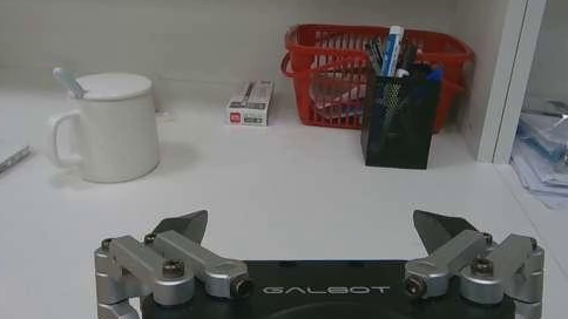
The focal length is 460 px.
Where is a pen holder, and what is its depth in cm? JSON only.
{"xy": [399, 102], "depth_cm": 51.6}
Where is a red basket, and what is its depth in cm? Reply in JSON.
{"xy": [326, 55], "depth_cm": 58.9}
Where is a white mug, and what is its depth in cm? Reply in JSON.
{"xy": [113, 120], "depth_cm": 46.1}
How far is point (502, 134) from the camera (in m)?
0.549
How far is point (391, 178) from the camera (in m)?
0.515
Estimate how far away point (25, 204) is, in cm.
43.8
